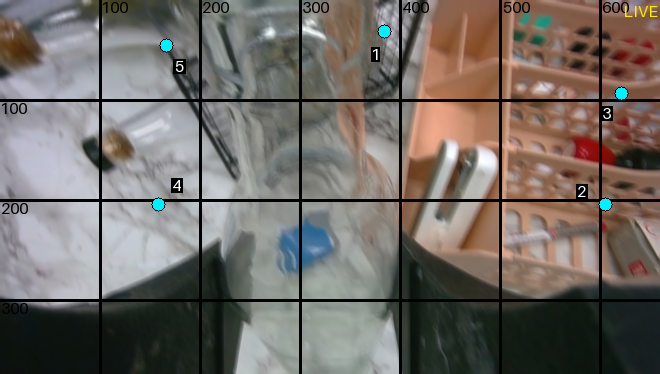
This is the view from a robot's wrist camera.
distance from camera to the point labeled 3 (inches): 10.8
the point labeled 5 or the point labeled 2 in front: point labeled 5
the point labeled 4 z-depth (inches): 12.3
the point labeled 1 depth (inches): 11.4
